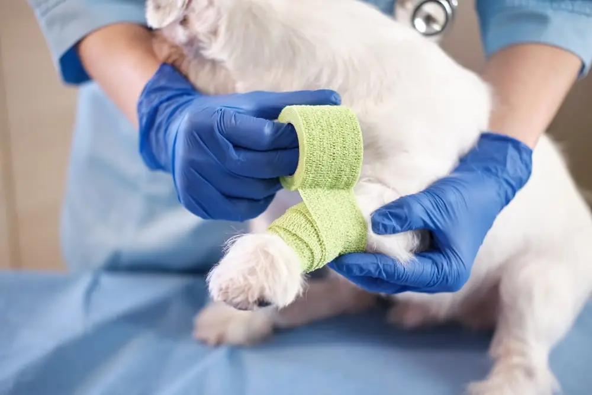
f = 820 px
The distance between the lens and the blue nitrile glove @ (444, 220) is 62.4 centimeters.
